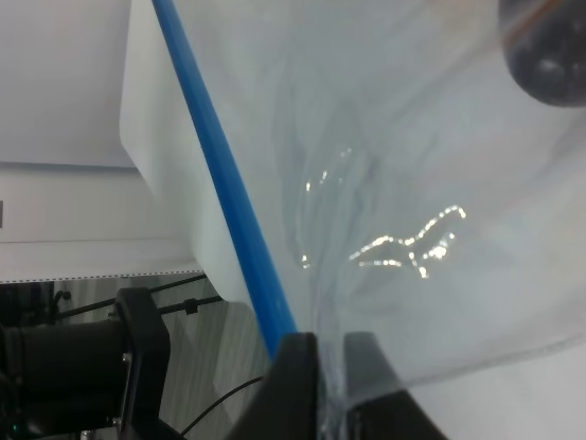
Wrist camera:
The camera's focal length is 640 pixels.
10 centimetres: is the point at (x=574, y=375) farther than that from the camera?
Yes.
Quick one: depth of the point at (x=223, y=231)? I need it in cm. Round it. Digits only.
55
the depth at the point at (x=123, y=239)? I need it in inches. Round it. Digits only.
66
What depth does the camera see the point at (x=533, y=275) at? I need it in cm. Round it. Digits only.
26
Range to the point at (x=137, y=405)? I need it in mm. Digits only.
575
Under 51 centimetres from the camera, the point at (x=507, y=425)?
Yes.
